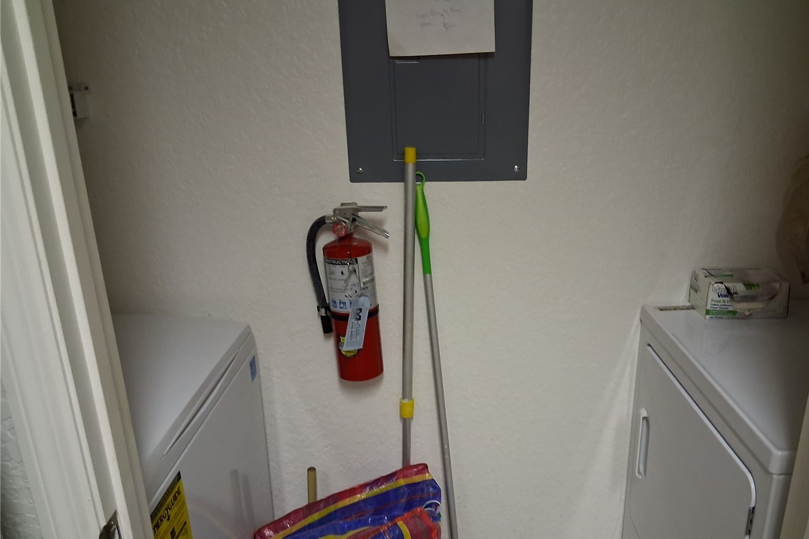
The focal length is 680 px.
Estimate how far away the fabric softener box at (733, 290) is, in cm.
158.0
